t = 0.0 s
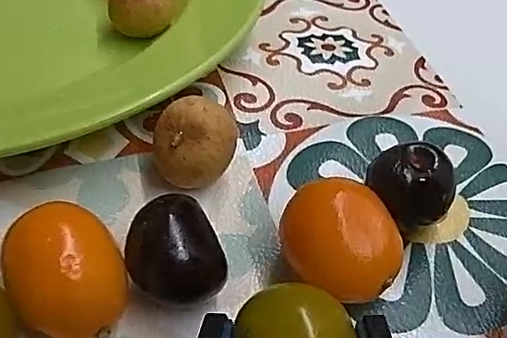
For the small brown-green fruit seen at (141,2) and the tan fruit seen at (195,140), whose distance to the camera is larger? The small brown-green fruit, it's more distant.
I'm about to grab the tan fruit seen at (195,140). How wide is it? About 1.1 inches, judging by the image.
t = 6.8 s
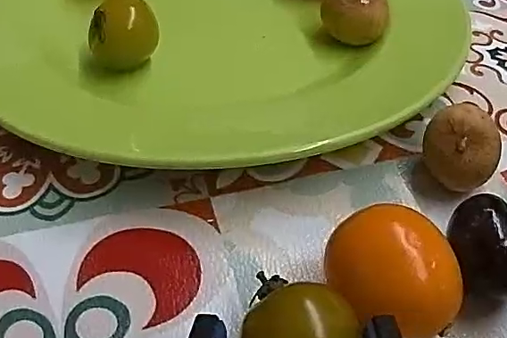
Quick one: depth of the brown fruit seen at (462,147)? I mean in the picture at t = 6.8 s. Roughly 6.3 inches.
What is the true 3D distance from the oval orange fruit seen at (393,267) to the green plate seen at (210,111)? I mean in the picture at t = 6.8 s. Approximately 3.4 inches.
